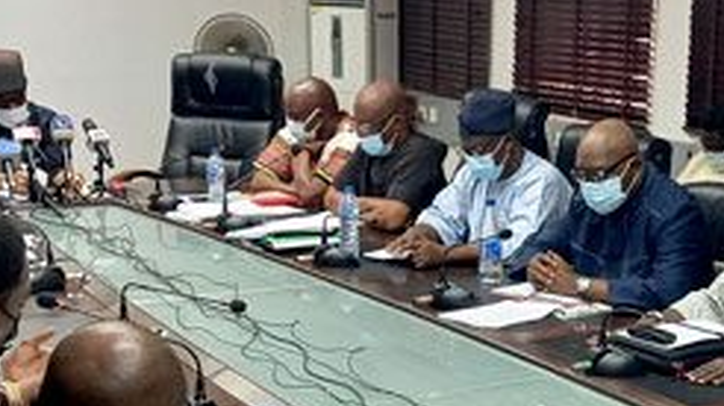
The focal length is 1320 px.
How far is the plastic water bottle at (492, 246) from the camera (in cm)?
385.4
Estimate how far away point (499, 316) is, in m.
3.31
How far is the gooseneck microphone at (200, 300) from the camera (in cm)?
354.7
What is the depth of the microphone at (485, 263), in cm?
340.2
